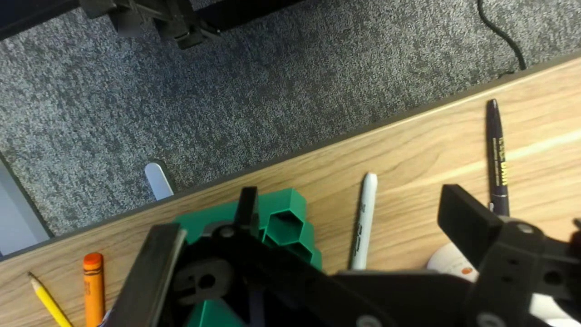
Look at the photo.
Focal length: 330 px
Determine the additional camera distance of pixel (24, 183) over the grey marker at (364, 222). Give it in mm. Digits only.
847
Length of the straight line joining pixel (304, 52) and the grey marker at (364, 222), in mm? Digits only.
790
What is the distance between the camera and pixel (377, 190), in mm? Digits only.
280
